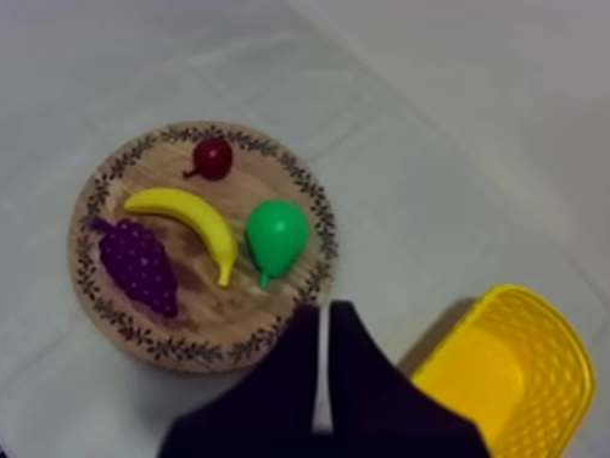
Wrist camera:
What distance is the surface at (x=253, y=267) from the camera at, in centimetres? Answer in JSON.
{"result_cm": 51.5}

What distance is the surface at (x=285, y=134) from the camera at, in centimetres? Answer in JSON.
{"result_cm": 59.9}

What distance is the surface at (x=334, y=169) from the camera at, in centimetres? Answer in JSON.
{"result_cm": 59.1}

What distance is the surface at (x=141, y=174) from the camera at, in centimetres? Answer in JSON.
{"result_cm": 53.5}

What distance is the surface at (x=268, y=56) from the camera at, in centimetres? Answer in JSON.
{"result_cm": 65.1}

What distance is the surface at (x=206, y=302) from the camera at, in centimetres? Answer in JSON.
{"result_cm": 48.9}

